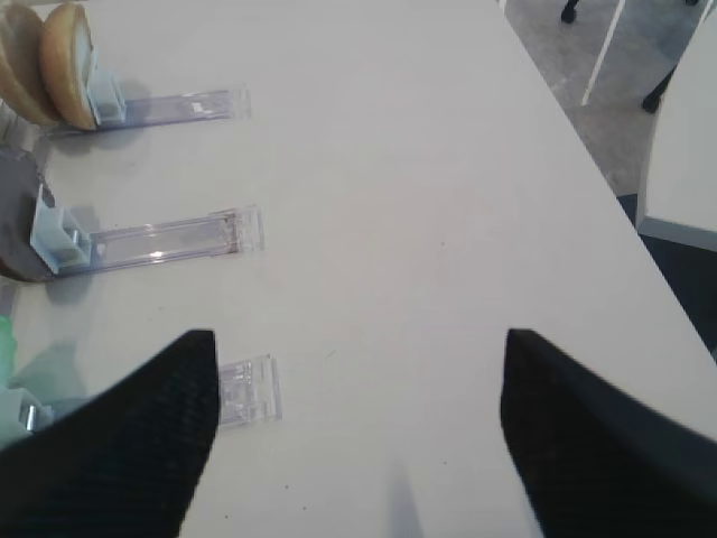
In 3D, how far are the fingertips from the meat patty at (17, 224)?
24.3 cm

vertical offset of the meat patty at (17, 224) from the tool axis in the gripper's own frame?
down by 2.3 cm

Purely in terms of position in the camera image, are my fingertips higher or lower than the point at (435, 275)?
lower

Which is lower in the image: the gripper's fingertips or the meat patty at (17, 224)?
the gripper's fingertips

